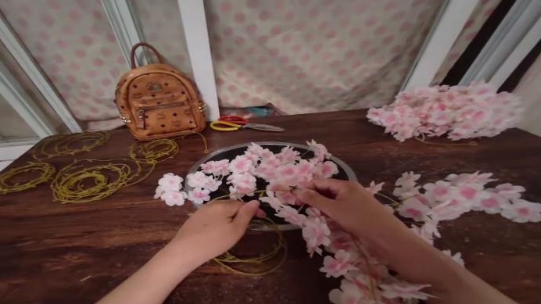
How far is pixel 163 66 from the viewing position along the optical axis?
0.583 m

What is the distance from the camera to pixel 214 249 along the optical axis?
0.774 feet

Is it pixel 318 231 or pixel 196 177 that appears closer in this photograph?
pixel 318 231

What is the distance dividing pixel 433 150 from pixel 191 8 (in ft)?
2.089

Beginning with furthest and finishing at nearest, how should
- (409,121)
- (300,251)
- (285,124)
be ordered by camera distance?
1. (285,124)
2. (409,121)
3. (300,251)

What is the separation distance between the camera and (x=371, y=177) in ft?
1.580

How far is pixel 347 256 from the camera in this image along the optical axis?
25.1cm

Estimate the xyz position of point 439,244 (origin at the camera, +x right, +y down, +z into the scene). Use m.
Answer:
(0.218, 0.164, 0.344)

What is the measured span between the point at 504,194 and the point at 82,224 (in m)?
0.638

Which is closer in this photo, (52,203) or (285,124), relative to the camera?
(52,203)

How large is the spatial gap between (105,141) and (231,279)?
1.870 ft

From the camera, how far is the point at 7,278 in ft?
0.780

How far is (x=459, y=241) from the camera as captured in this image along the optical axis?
35.3 cm

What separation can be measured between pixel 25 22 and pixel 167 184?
2.094 ft

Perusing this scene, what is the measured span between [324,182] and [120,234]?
1.021 ft

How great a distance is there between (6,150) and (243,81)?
839 millimetres

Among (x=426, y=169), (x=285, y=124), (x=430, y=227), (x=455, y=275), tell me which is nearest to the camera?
(x=455, y=275)

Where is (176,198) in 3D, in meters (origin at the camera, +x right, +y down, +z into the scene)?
(-0.157, 0.103, 0.375)

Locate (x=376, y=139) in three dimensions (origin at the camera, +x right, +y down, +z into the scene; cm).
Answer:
(23.1, -3.2, 61.9)

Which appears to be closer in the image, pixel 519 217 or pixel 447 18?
pixel 519 217

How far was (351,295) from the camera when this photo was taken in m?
0.232

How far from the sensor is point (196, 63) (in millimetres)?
624

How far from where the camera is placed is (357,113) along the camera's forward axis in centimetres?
78.7
